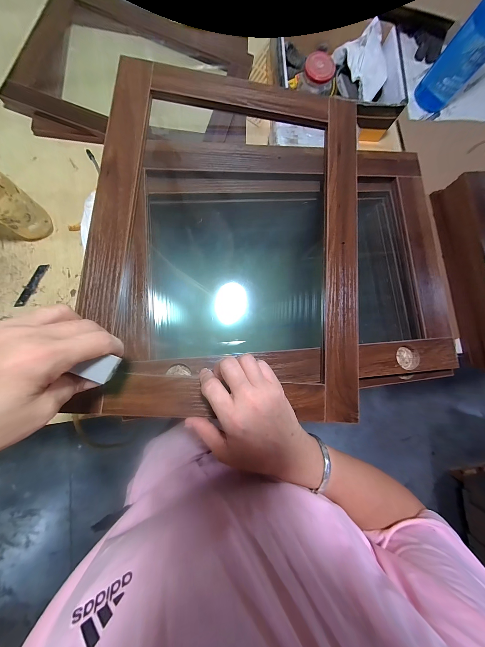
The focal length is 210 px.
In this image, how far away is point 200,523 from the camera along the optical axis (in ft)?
0.658

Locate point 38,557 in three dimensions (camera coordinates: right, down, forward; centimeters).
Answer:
(-111.5, 128.0, 116.7)

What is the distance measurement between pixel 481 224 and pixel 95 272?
0.768 m

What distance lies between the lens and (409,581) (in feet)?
0.620

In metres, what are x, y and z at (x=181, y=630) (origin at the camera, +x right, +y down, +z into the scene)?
(-0.041, 0.207, 0.144)

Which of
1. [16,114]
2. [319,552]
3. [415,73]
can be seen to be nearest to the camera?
[319,552]

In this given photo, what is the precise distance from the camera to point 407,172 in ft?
1.114

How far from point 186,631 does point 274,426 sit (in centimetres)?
14.4

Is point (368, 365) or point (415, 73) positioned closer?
point (368, 365)

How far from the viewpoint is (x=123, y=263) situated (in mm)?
260

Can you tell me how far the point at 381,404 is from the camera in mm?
1534

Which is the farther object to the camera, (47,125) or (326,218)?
(47,125)

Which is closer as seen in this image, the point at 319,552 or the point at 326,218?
the point at 319,552

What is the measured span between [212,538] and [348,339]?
252 mm

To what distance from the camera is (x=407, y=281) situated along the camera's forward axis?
1.084 ft

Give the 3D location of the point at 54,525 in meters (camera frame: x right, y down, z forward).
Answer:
(-1.057, 1.135, 1.200)

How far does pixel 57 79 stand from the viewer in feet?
1.619

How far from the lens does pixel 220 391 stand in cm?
20.8

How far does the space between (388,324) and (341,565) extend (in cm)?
32.8

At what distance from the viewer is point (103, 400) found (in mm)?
236

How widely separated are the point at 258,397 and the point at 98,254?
24.9 centimetres

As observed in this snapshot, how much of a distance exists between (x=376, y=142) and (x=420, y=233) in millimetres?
470

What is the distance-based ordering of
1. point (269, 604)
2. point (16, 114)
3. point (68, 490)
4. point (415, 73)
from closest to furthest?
point (269, 604) < point (16, 114) < point (415, 73) < point (68, 490)
